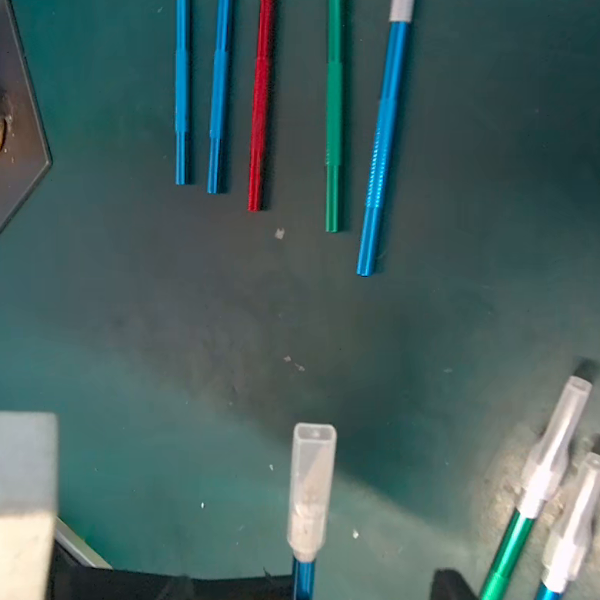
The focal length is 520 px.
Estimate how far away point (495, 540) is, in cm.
20.1
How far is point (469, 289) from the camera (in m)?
0.197
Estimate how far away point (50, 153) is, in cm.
39.2
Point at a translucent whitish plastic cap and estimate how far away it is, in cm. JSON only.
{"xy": [314, 439], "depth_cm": 14.5}
